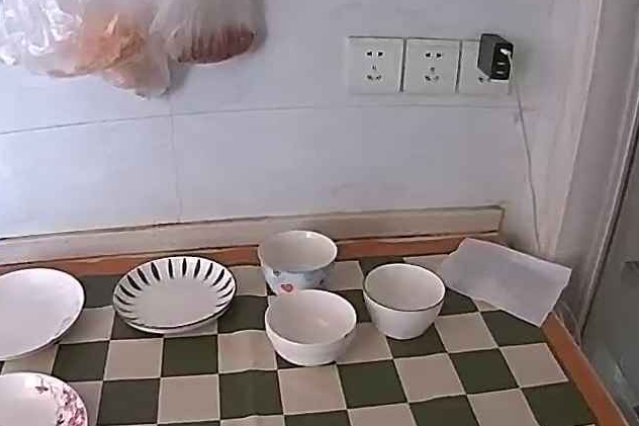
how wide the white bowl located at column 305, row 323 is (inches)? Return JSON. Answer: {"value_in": 4.5}
